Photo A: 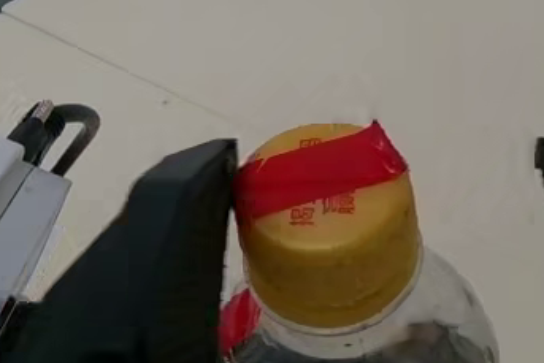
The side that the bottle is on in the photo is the right.
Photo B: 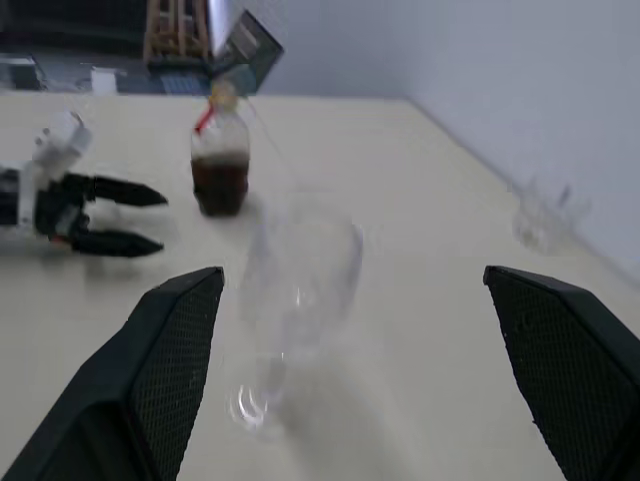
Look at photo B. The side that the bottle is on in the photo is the left.
